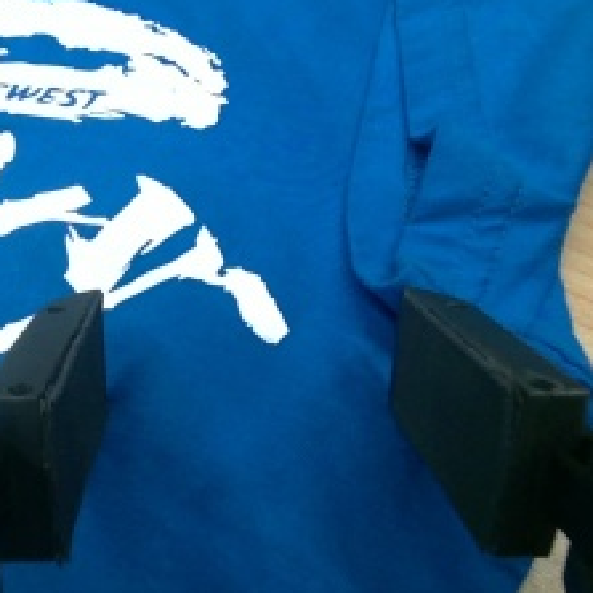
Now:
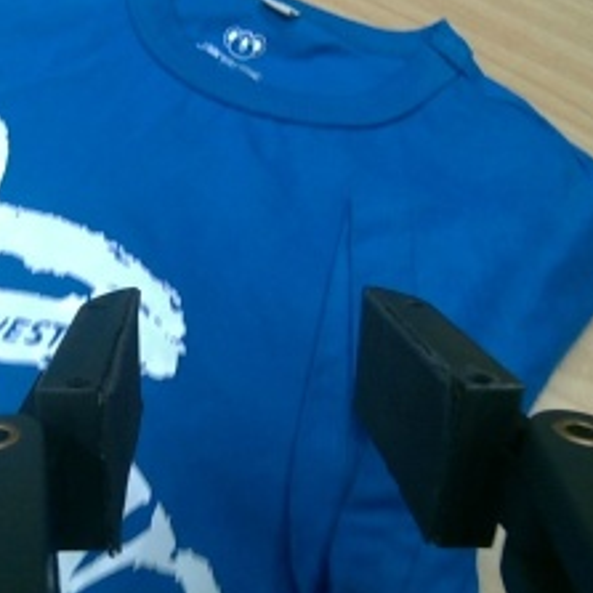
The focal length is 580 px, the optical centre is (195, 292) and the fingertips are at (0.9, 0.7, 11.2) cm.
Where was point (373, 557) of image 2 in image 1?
[444, 265]
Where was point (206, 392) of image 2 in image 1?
[251, 132]
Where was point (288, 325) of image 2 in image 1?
[335, 78]
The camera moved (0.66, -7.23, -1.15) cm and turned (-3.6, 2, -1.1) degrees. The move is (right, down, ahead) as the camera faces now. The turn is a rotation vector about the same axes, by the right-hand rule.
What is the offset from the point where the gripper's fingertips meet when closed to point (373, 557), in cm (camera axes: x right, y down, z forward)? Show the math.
In image 1: (444, 265)
Lens distortion: small
With the camera's turn undone = (444, 265) rotated by (3.6, -2, 1.1) degrees = (422, 234)
Disparity in y = 234 - 557 = -323 px
Pixels from centre = 234 - 292 = -58 px
Depth = (focal length * move down - pixels from centre * move ahead) / disparity = (580 * (-7.23) - (-58) * (-1.15)) / (-323) = (-4193.4 - 66.7) / (-323) = -4260.1 / (-323) = 13.2 cm
Right of the camera = (x - centre x) * depth / focal length = (373 - 195) * 13.2 / 580 = 4.1 cm
Down from the camera = (y - centre y) * depth / focal length = (557 - 292) * 13.2 / 580 = 6.0 cm
From the fingertips = (right, down, depth) - fingertips = (4.1, 6.0, 13.2) - (0.9, 0.7, 11.2) = (3.2, 5.3, 2.0) cm
Between the fingers? no
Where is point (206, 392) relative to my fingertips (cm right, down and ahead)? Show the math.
In image 1: (251, 132)
Lens distortion: small
With the camera's turn undone = (251, 132) rotated by (3.6, -2, 1.1) degrees = (235, 94)
Disparity in y = 94 - 392 = -298 px
Pixels from centre = 94 - 292 = -198 px
Depth = (focal length * move down - pixels from centre * move ahead) / disparity = (580 * (-7.23) - (-198) * (-1.15)) / (-298) = (-4193.4 - 227.7) / (-298) = -4421.1 / (-298) = 14.8 cm
Right of the camera = (x - centre x) * depth / focal length = (206 - 195) * 14.8 / 580 = 0.3 cm
Down from the camera = (y - centre y) * depth / focal length = (392 - 292) * 14.8 / 580 = 2.6 cm
From the fingertips = (right, down, depth) - fingertips = (0.3, 2.6, 14.8) - (0.9, 0.7, 11.2) = (-0.6, 1.9, 3.6) cm
Between the fingers? no
